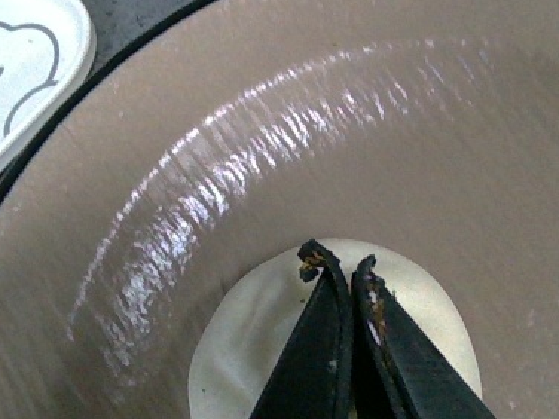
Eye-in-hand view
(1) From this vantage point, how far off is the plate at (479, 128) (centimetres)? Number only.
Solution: 15
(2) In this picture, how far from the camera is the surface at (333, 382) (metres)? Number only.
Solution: 0.07
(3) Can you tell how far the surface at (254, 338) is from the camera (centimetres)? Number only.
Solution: 13
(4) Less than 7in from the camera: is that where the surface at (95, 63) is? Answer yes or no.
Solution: No.
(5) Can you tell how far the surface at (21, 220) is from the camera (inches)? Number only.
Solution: 6
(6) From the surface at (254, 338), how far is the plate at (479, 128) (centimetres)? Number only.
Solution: 8
